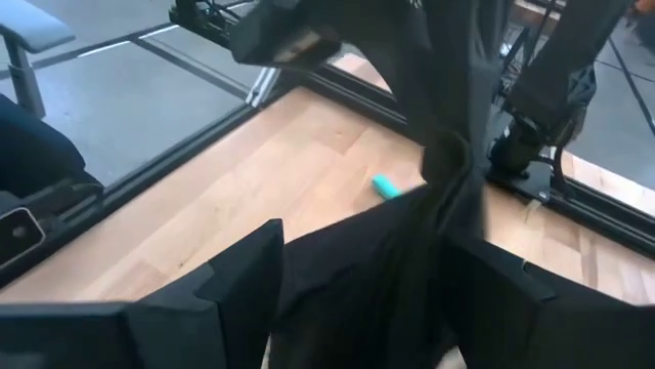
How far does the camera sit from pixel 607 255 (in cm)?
43.2

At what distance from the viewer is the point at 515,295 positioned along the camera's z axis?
0.065 meters

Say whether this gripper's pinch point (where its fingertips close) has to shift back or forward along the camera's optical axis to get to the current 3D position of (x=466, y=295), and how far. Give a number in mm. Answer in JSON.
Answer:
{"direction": "back", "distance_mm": 27}

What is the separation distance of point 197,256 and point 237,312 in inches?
10.75

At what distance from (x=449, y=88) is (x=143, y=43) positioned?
246.2cm

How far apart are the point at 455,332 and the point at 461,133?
62 mm

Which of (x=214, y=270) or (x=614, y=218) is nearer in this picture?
(x=214, y=270)

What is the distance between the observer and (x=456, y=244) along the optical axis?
87 mm

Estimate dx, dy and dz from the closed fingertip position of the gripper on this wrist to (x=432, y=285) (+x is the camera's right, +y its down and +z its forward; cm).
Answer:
(1.9, 1.0, -1.5)

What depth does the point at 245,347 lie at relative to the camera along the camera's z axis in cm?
7.0

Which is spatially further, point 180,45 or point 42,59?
point 180,45

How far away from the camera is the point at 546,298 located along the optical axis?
0.200ft

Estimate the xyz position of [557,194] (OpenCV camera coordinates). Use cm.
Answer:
(32.6, 1.5, 47.1)

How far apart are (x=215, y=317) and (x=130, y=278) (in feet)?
0.927

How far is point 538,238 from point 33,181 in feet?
1.892

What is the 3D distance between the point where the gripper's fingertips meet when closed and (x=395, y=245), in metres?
0.016

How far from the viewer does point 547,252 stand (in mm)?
413

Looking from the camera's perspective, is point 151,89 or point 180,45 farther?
point 180,45

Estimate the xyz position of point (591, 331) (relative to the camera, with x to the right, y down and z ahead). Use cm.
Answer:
(3.9, 2.2, 4.9)

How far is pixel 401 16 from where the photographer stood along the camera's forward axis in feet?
0.401

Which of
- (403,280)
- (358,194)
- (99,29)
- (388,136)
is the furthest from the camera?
(99,29)

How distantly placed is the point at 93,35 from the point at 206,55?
684mm

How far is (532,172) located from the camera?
0.482 metres

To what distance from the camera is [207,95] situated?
183.9cm

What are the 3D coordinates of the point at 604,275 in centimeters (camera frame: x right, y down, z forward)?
(34.1, 11.3, 40.8)

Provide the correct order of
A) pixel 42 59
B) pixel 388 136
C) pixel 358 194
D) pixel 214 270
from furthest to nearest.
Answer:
1. pixel 42 59
2. pixel 388 136
3. pixel 358 194
4. pixel 214 270

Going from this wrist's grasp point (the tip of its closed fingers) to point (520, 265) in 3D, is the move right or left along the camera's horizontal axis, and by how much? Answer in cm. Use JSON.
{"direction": "right", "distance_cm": 3.3}
